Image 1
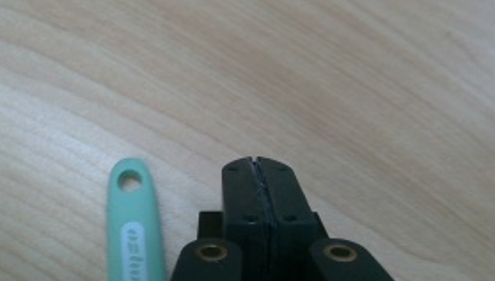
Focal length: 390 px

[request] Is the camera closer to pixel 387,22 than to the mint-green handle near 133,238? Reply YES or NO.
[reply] NO
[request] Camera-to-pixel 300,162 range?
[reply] The depth at pixel 300,162 is 14.5 centimeters.
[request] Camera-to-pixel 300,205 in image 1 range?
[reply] Looking through the camera, pixel 300,205 in image 1 is about 8.3 centimeters away.
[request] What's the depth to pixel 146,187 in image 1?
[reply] Along the camera's viewing axis, pixel 146,187 in image 1 is 13.0 centimeters out.
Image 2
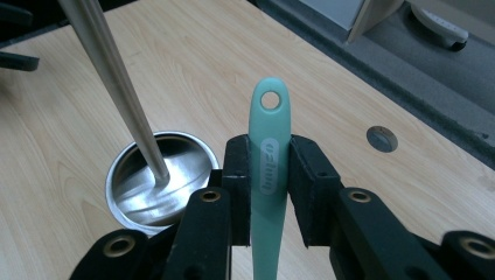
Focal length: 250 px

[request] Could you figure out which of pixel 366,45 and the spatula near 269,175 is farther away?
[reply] For pixel 366,45 versus the spatula near 269,175, the deeper object is pixel 366,45.
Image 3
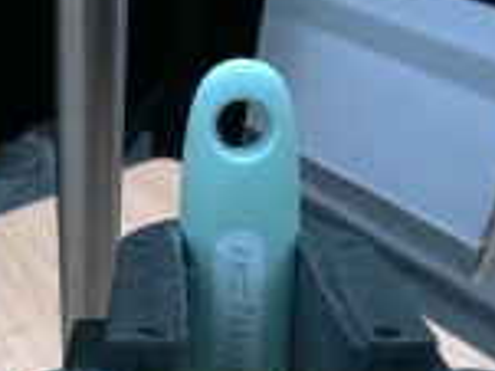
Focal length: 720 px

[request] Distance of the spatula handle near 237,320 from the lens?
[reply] The image puts the spatula handle near 237,320 at a depth of 10.3 centimeters.
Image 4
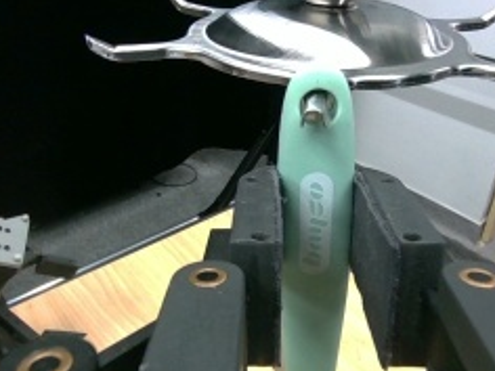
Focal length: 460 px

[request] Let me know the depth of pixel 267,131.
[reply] Pixel 267,131 appears at a camera distance of 172.5 centimeters.
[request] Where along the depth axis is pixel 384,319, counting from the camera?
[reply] The distance from the camera to pixel 384,319 is 7.9 centimeters.
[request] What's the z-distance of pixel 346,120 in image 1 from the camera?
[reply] The estimated depth of pixel 346,120 in image 1 from the camera is 15.5 centimeters.
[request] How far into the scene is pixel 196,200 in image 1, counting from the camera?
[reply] By my estimate, pixel 196,200 in image 1 is 13.3 centimeters from the camera.
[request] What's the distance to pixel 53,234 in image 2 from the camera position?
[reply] Measured from the camera, pixel 53,234 in image 2 is 29.0 centimeters away.
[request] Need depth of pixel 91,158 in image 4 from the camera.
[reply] In camera coordinates, pixel 91,158 in image 4 has a depth of 163.1 centimeters.
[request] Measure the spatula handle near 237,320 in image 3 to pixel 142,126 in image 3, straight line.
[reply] The direct distance between the spatula handle near 237,320 in image 3 and pixel 142,126 in image 3 works out to 162.9 centimeters.
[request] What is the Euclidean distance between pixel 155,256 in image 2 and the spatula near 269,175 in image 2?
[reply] The spatula near 269,175 in image 2 lies at a distance from pixel 155,256 in image 2 of about 5.4 centimeters.
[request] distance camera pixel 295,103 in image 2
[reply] Pixel 295,103 in image 2 sits 42.4 centimeters from the camera.
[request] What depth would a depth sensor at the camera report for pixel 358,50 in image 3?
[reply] Pixel 358,50 in image 3 appears at a camera distance of 171.6 centimeters.
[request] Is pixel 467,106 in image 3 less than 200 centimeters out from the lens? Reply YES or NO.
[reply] YES
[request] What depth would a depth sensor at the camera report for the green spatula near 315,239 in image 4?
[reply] The distance from the camera to the green spatula near 315,239 in image 4 is 10.3 centimeters.
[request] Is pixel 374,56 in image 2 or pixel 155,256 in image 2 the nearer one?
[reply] Checking pixel 374,56 in image 2 against pixel 155,256 in image 2, the one with less depth is pixel 155,256 in image 2.
